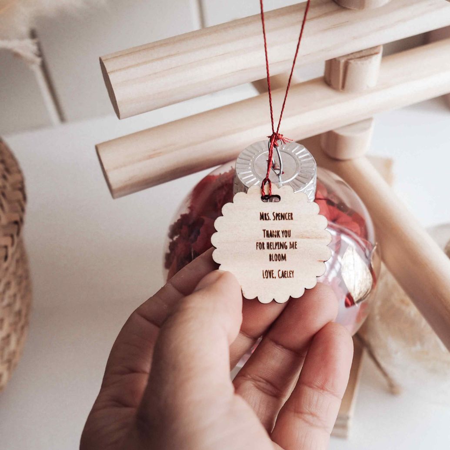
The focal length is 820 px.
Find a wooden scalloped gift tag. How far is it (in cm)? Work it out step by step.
Pixel: (271, 244)
Endpoints: (219, 217), (325, 270)
Span in the image = √((325 - 219)² + (270 - 217)²) = 119 px
Physical span ≈ 4.1 cm
Distance from the camera = focal length · physical span / span in the image = 820 · 4.1 / 119 = 28.3 cm
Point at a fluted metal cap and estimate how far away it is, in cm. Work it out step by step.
Pixel: (291, 168)
Endpoints: (235, 165), (316, 170)
Span in the image = √((316 - 235)² + (170 - 165)²) = 81 px
Physical span ≈ 2.9 cm
Distance from the camera = focal length · physical span / span in the image = 820 · 2.9 / 81 = 29.4 cm
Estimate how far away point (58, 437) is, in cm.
39.6
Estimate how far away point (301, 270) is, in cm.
28.6
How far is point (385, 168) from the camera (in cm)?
44.2
